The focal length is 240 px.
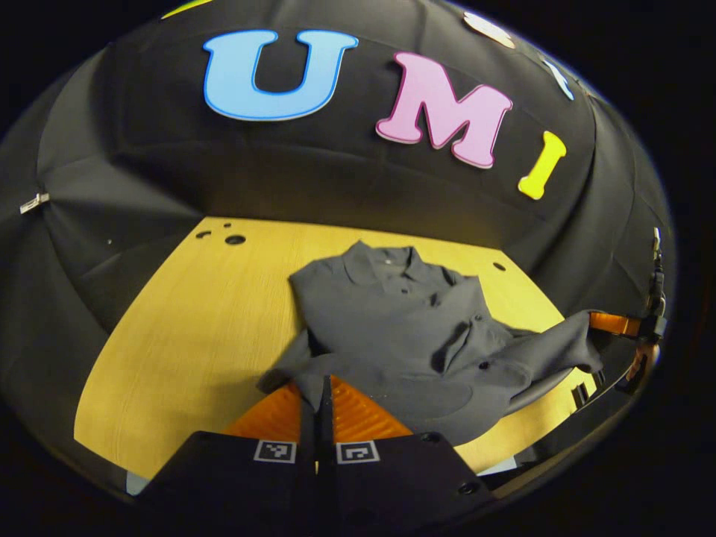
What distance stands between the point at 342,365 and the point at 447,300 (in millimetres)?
285

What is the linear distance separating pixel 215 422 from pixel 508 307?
2.291 ft

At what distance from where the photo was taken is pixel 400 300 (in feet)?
1.520

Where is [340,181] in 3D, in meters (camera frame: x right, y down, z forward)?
(-0.037, -0.246, 0.558)

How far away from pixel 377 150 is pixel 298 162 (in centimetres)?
18.8

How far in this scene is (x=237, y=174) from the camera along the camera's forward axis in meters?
0.491

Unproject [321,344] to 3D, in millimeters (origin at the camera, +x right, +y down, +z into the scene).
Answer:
(-49, 123, 319)

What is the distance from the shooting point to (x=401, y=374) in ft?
0.970

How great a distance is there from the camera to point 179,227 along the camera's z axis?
21.43 inches

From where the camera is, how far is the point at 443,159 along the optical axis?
533 millimetres

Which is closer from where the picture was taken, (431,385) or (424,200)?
(431,385)

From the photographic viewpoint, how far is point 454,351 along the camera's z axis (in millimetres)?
344

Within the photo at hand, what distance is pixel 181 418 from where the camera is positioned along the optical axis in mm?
169

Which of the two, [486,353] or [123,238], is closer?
[486,353]

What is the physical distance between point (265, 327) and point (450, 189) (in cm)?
60.5

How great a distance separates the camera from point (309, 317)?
360 millimetres

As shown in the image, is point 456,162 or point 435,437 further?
point 456,162
